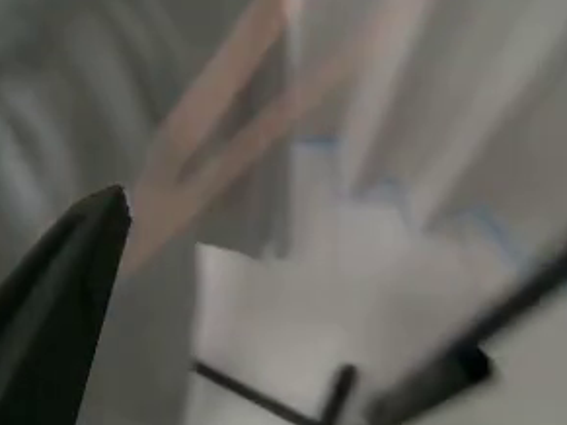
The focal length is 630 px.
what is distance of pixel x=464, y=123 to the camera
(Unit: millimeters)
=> I'd say 1043 mm.
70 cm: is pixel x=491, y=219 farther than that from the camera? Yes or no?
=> yes
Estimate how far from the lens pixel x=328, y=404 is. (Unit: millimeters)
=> About 1091 mm.
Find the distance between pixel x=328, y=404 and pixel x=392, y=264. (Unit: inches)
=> Straight line: 12.4 in.
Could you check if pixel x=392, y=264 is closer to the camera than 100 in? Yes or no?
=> yes
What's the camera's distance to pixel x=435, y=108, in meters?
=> Approximately 1.070 m.
